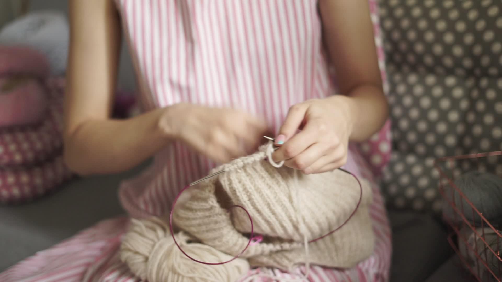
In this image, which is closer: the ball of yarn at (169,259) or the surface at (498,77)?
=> the ball of yarn at (169,259)
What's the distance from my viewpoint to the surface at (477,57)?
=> 99.1cm
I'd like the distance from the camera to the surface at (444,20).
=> 101.2cm
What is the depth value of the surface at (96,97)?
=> 94.1cm
